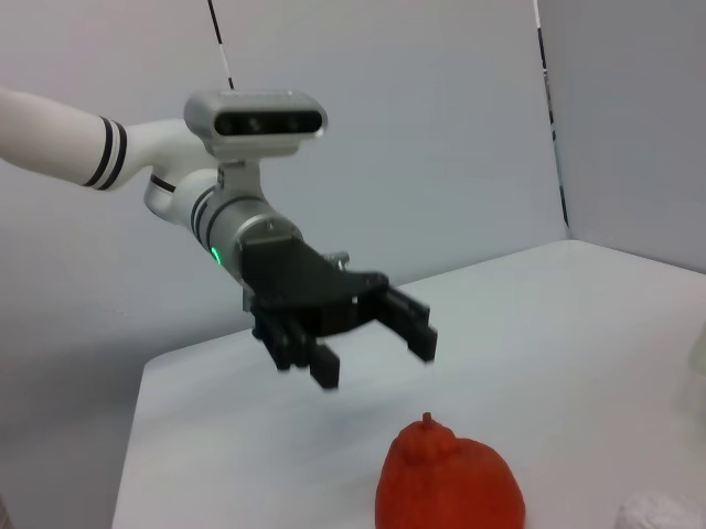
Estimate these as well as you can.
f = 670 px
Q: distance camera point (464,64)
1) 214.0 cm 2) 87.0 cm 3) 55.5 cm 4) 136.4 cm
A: 2
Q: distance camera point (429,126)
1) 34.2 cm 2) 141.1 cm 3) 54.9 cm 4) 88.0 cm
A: 4
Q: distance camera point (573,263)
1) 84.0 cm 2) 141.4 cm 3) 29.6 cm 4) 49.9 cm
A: 1
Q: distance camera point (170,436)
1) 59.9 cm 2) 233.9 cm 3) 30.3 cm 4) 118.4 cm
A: 1
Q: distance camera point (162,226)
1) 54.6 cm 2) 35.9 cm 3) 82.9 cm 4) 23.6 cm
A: 3
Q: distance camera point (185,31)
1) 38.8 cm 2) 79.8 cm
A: 2
